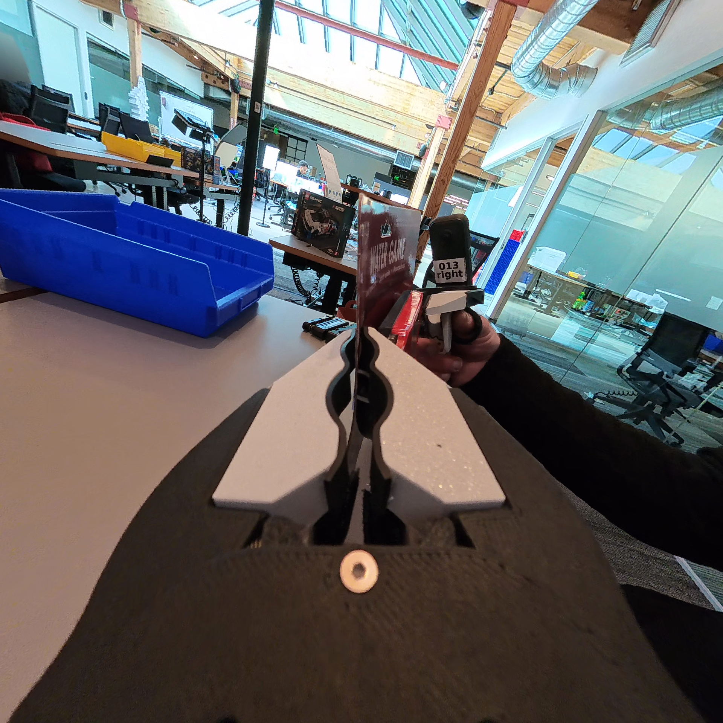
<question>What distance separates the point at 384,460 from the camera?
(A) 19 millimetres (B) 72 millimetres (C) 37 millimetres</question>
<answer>(B) 72 millimetres</answer>
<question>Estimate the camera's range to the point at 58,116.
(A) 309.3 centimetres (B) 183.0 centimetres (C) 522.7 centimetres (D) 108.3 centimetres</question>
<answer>(A) 309.3 centimetres</answer>
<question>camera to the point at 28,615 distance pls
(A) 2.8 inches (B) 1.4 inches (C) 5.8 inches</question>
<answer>(C) 5.8 inches</answer>
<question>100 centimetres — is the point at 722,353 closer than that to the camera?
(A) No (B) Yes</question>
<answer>(A) No</answer>
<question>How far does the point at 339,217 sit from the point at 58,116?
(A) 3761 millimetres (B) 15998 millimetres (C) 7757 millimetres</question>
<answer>(A) 3761 millimetres</answer>
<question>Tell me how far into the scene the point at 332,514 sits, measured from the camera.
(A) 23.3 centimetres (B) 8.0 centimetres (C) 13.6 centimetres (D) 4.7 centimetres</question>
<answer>(A) 23.3 centimetres</answer>
